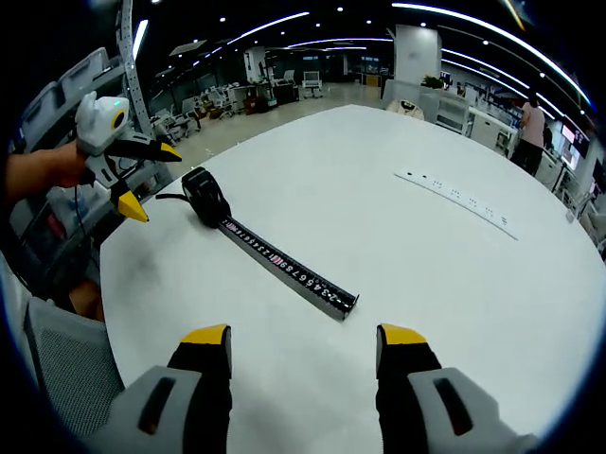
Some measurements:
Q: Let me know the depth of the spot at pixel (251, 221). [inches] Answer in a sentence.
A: The estimated depth of the spot at pixel (251, 221) from the camera is 11.8 in.
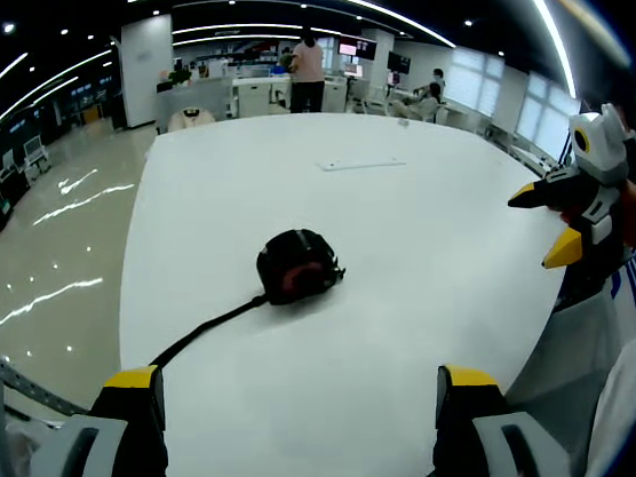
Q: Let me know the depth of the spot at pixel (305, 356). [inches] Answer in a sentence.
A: The estimated depth of the spot at pixel (305, 356) from the camera is 9.5 in.
